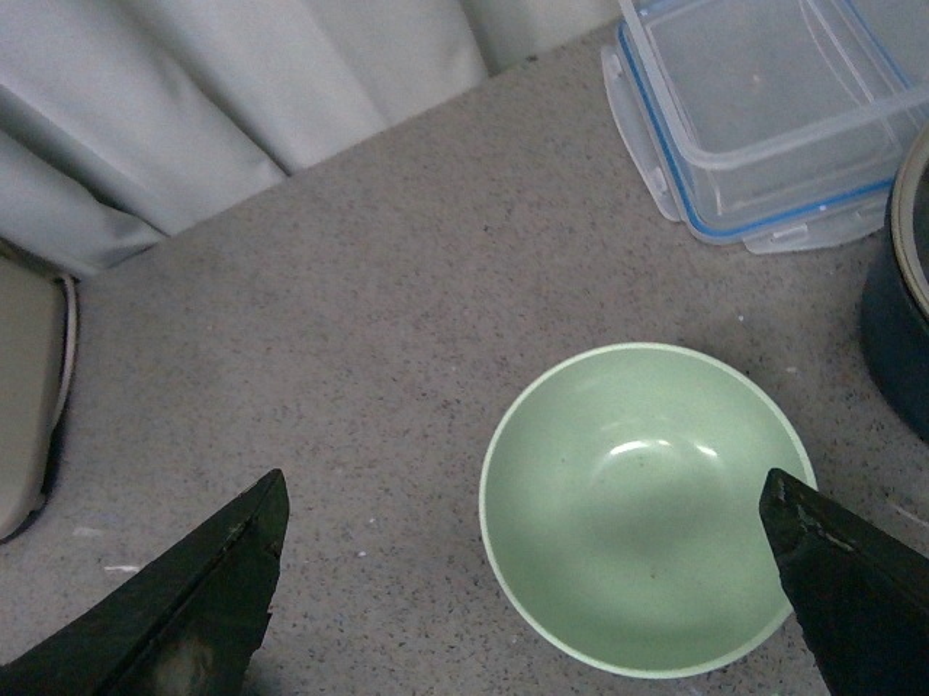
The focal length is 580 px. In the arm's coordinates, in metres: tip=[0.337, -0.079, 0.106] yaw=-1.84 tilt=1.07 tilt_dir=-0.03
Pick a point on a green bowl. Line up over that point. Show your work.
Green bowl: at (627, 464)
Spot straight below the gripper: (652, 599)
Offset right in the picture ≈ -0.003 m
Offset up in the picture ≈ 0.063 m
Picture right, in the arm's axes = (cos(yaw), sin(yaw)) = (cos(-1.84), sin(-1.84)) = (-0.266, -0.964)
Picture up, in the arm's axes = (-sin(yaw), cos(yaw)) = (0.964, -0.266)
Move = offset right × picture right + offset up × picture up = -0.003 × (-0.266, -0.964) + 0.063 × (0.964, -0.266) = (0.062, -0.014) m
Target = tip + move = (0.337, -0.079) + (0.062, -0.014) = (0.399, -0.093) m
Length of the move = √(0.062² + (-0.014)²) = 0.064 m
Already lined up (within 0.02 m)? 0.064 ≥ 0.02, so no
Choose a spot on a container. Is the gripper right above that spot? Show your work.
Container: at (772, 115)
Spot straight below the gripper: (652, 599)
Offset right in the picture ≈ 0.107 m
Offset up in the picture ≈ 0.262 m
Picture right, in the arm's axes = (cos(yaw), sin(yaw)) = (cos(-1.84), sin(-1.84)) = (-0.266, -0.964)
Picture up, in the arm's axes = (-sin(yaw), cos(yaw)) = (0.964, -0.266)
Move = offset right × picture right + offset up × picture up = 0.107 × (-0.266, -0.964) + 0.262 × (0.964, -0.266) = (0.224, -0.173) m
Target = tip + move = (0.337, -0.079) + (0.224, -0.173) = (0.561, -0.252) m
Length of the move = √(0.224² + (-0.173)²) = 0.283 m
Lined up (within 0.02 m)? 0.283 ≥ 0.02, so no
